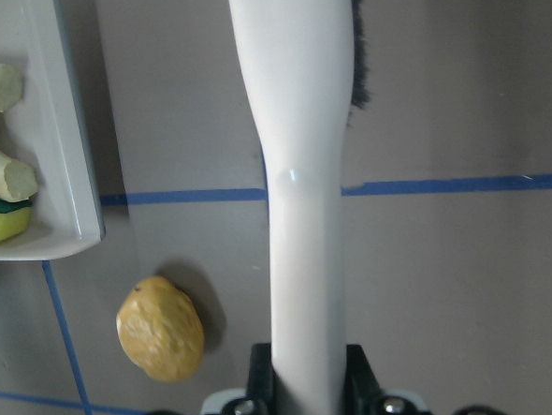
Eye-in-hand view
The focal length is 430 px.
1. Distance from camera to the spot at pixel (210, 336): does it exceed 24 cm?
Yes.
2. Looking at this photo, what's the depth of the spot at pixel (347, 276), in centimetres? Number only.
33.8
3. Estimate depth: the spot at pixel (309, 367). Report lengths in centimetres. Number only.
12.5
